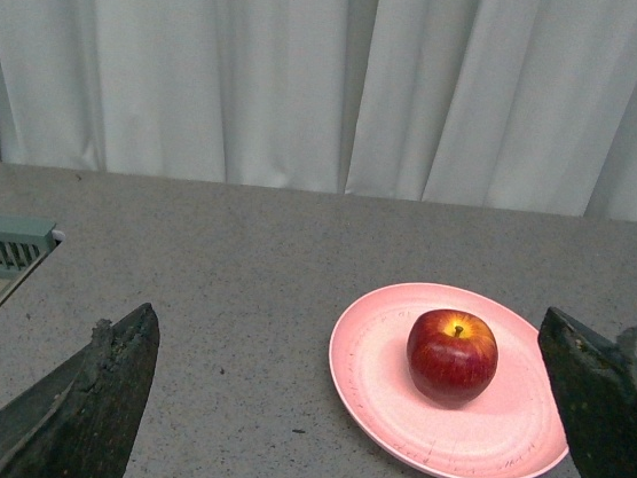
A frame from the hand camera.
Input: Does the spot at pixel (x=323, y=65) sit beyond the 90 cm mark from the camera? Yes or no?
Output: no
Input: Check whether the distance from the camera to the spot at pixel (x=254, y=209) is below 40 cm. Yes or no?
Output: no
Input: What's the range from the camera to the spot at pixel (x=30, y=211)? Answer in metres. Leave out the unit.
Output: 0.661
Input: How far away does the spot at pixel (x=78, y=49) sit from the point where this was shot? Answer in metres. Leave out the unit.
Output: 0.688
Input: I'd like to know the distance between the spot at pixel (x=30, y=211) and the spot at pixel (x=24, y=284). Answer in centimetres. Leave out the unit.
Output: 18.2
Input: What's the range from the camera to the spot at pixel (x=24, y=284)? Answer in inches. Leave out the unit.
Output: 20.8
